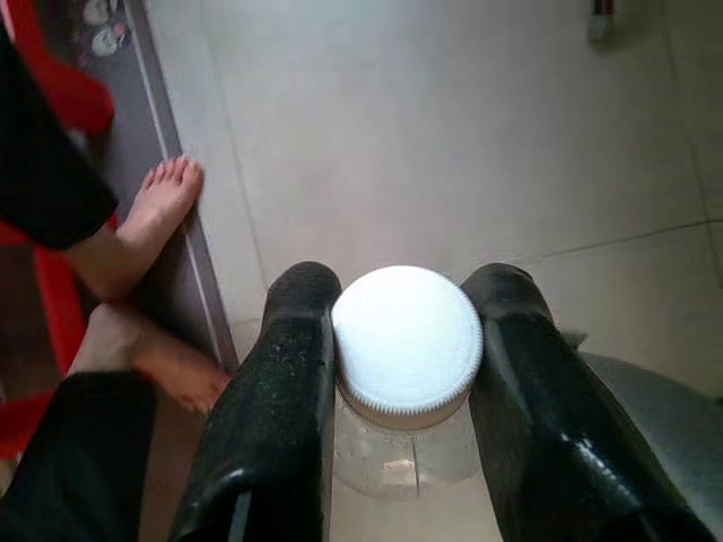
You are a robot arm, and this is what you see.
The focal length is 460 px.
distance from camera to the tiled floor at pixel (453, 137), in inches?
That's 25.3 in.

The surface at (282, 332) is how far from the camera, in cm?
7.2 cm from the camera.

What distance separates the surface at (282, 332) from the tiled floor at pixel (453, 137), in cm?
Somewhere around 61.7 cm.

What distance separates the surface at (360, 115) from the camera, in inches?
26.2 in.

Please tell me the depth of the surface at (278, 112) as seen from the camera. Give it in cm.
Close to 68.7 cm.

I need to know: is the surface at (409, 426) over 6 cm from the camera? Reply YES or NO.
YES

